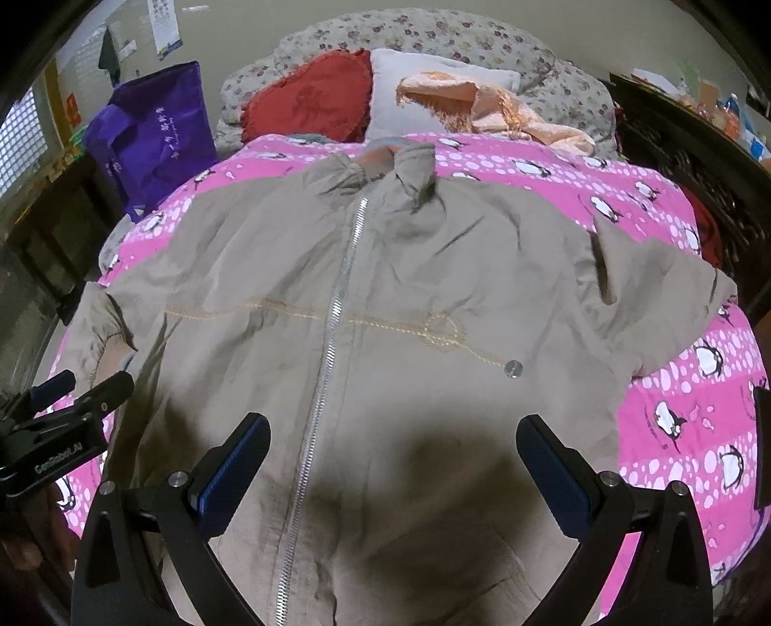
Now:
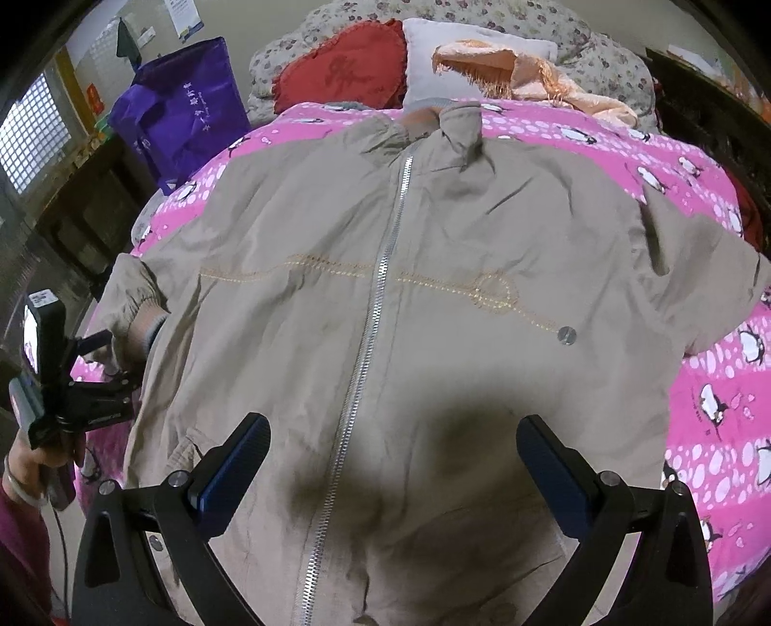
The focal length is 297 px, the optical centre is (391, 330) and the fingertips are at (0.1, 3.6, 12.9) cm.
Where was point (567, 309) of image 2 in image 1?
[513, 343]
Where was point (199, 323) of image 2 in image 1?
[165, 360]
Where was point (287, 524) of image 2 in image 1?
[255, 551]
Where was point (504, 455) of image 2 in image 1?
[453, 482]
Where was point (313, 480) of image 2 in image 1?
[278, 509]
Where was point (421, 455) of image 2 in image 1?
[376, 485]
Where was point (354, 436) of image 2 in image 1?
[314, 469]
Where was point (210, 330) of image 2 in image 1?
[175, 368]
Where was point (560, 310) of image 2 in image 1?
[506, 345]
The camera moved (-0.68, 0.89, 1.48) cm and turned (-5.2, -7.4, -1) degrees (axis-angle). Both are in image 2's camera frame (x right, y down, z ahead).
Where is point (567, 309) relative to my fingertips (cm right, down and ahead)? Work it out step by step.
In image 1: (513, 343)
Lens distortion: too large to triangulate
Estimated depth ≈ 19.4 cm
Right of the camera ≈ 13.2 cm
Down from the camera ≈ -1.6 cm
From the fingertips = (right, down, depth) - fingertips = (13.2, -1.6, 19.4) - (0.1, 3.6, 12.9) = (13.1, -5.2, 6.5) cm
Would closing now pinch that exact spot? no
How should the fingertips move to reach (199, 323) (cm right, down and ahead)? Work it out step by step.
In image 1: (165, 360)
Lens distortion: too large to triangulate
Estimated depth ≈ 22.6 cm
Right of the camera ≈ -17.2 cm
Down from the camera ≈ -0.6 cm
From the fingertips = (right, down, depth) - fingertips = (-17.2, -0.6, 22.6) - (0.1, 3.6, 12.9) = (-17.3, -4.2, 9.7) cm
Would closing now pinch that exact spot? no
